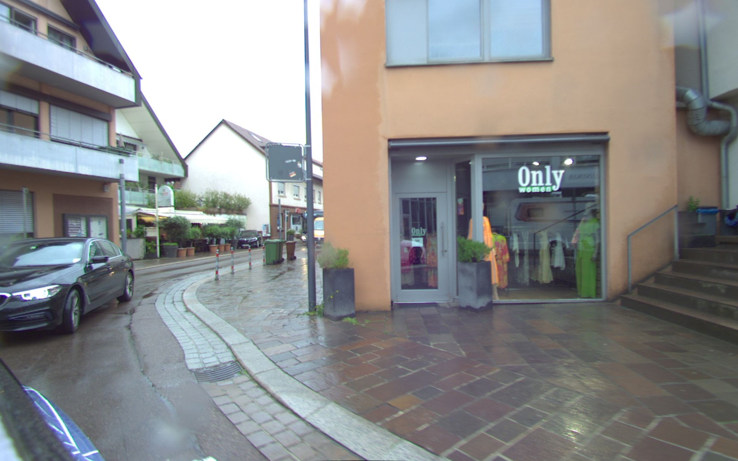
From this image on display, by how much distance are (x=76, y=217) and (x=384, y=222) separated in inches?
622

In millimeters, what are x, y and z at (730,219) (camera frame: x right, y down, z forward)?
(6142, -161, 6420)

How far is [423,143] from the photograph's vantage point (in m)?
6.77

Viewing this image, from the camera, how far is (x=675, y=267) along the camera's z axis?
6.31 m

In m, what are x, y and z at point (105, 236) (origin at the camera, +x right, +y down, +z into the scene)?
(-11.81, 0.31, 17.58)

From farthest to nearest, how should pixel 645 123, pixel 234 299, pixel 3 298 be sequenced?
1. pixel 234 299
2. pixel 645 123
3. pixel 3 298

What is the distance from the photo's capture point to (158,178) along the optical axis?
114 feet

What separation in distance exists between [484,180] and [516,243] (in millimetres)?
2224

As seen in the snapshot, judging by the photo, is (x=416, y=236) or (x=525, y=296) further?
(x=525, y=296)

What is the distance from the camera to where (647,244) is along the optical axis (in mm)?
6421

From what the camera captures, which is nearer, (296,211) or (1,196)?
(1,196)

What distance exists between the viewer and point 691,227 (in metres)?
6.44

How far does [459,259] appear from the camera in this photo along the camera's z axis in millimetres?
6573

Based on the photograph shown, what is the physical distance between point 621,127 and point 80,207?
19.4 m

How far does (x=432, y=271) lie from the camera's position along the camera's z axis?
27.2 ft

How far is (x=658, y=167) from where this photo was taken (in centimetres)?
639

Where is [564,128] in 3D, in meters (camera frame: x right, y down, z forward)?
(3.40, -1.64, 6.47)

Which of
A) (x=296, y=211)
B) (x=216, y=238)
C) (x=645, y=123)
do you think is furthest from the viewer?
(x=296, y=211)

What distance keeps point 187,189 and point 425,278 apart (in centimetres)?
3257

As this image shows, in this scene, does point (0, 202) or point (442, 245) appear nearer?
point (442, 245)

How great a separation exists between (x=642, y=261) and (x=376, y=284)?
446 centimetres

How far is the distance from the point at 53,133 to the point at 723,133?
21.2 m

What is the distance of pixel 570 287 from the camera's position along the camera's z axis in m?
8.53
